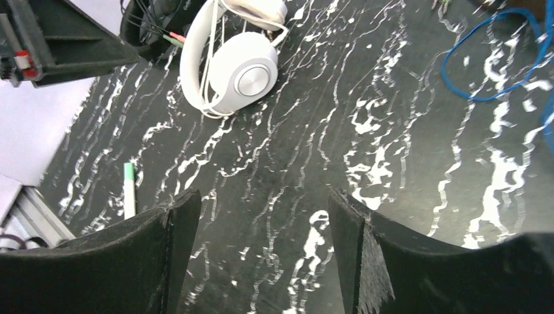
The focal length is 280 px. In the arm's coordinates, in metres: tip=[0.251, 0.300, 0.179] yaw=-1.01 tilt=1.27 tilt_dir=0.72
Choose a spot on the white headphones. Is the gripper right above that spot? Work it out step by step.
White headphones: at (241, 67)
Going straight down, the gripper lands at: (342, 227)
Error right in the image ≈ -0.085 m
Error up in the image ≈ 0.181 m
Image right, in the arm's axes = (cos(yaw), sin(yaw)) = (cos(-1.01), sin(-1.01)) = (0.532, -0.847)
Image up, in the arm's axes = (-sin(yaw), cos(yaw)) = (0.847, 0.532)
Move = error right * image right + error up * image up = -0.085 * (0.532, -0.847) + 0.181 * (0.847, 0.532) = (0.108, 0.168) m
Target = tip + move = (0.251, 0.300) + (0.108, 0.168) = (0.359, 0.468) m
Length of the move = sqrt(0.108^2 + 0.168^2) = 0.200 m
Lined up (within 0.02 m)? 0.200 >= 0.02, so no
